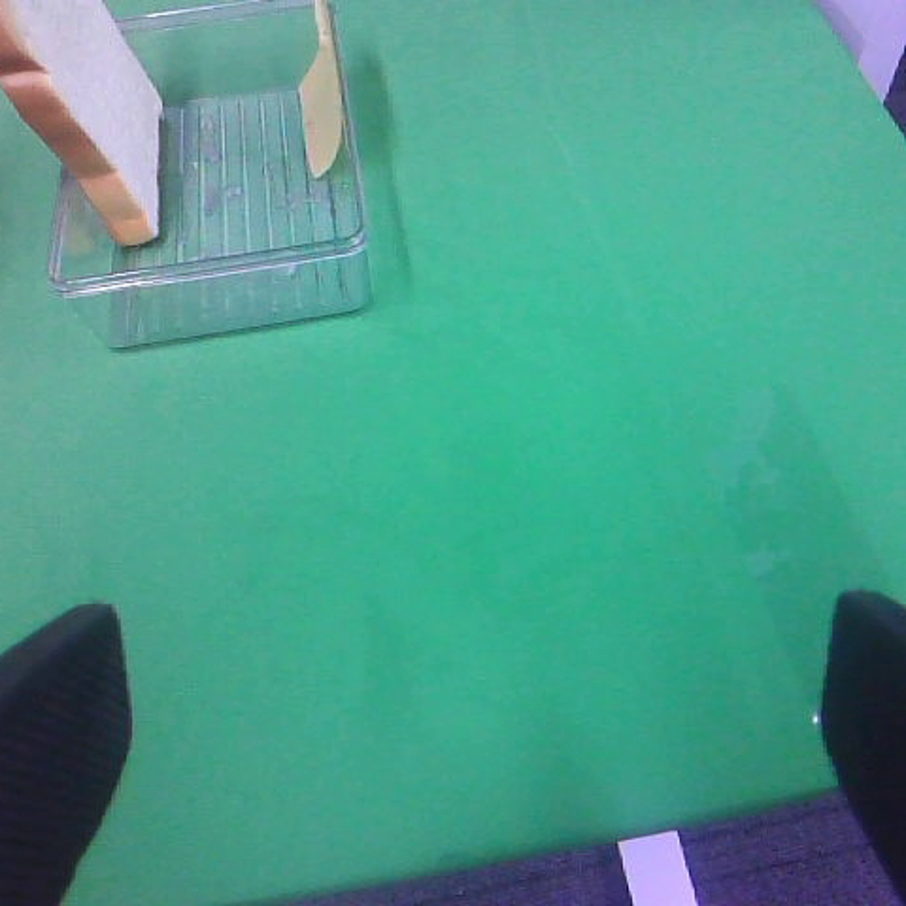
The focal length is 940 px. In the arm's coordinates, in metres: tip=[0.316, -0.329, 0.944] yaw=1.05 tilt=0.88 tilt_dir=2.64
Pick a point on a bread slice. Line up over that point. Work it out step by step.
Bread slice: at (57, 55)
Where the gripper would land: (465, 838)
Error right in the picture ≈ -0.168 m
Error up in the picture ≈ 0.290 m
Picture right, in the arm's axes = (cos(yaw), sin(yaw)) = (cos(1.05), sin(1.05)) = (0.498, 0.867)
Picture up, in the arm's axes = (-sin(yaw), cos(yaw)) = (-0.867, 0.498)
Move = error right × picture right + error up × picture up = -0.168 × (0.498, 0.867) + 0.290 × (-0.867, 0.498) = (-0.335, -0.001) m
Target = tip + move = (0.316, -0.329) + (-0.335, -0.001) = (-0.019, -0.330) m
Distance to move = √((-0.335)² + (-0.001)²) = 0.335 m
Lined up before moving (within 0.02 m)? 0.335 ≥ 0.02, so no
